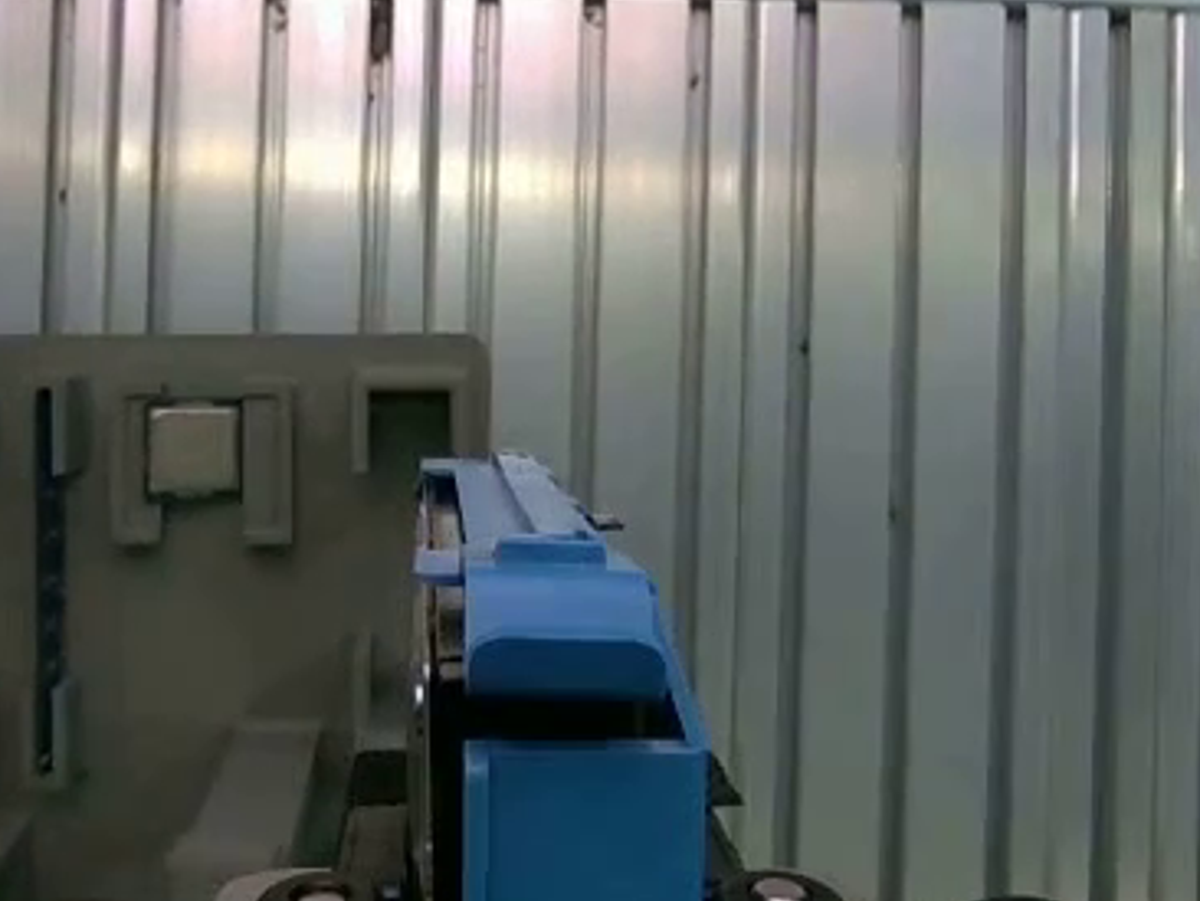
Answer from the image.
The real width of the small square chip is roughly 1.3 in.
Of the small square chip and the blue carrier, the lower depth value goes to the blue carrier.
The camera is separated from the grey fixture by 18.7 in.
